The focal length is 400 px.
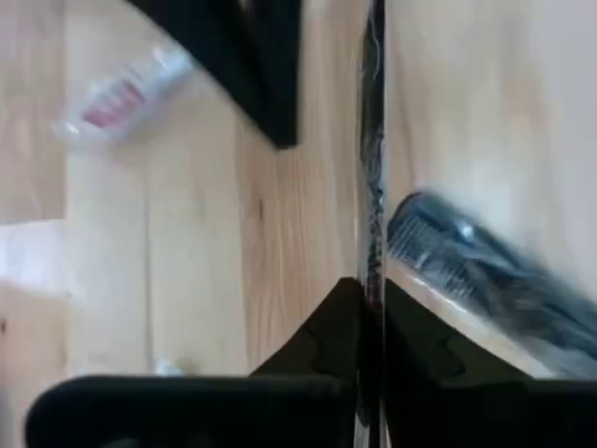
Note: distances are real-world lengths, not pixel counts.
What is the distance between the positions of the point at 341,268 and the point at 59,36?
0.614 ft

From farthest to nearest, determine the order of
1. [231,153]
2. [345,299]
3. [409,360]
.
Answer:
[231,153], [345,299], [409,360]

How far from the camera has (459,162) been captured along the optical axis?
0.529 feet

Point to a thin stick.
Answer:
(371,163)

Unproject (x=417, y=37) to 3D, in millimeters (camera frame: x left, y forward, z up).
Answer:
(-52, 172, 81)

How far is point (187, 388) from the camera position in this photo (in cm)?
3.6

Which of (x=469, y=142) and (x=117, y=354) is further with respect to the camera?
(x=117, y=354)

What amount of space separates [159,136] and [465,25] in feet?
0.478

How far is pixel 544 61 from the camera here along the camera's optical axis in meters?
0.158

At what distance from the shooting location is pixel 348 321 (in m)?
0.077

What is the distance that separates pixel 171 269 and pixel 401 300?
0.126 meters

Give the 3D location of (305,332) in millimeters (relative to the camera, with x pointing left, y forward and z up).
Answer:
(-1, 73, -20)

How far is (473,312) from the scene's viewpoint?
153 millimetres

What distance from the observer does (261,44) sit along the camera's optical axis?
0.353ft

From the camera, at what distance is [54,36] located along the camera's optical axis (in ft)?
0.709

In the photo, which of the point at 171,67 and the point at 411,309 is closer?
the point at 411,309

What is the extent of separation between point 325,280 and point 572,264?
9.7 cm

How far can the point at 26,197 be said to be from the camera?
0.681ft
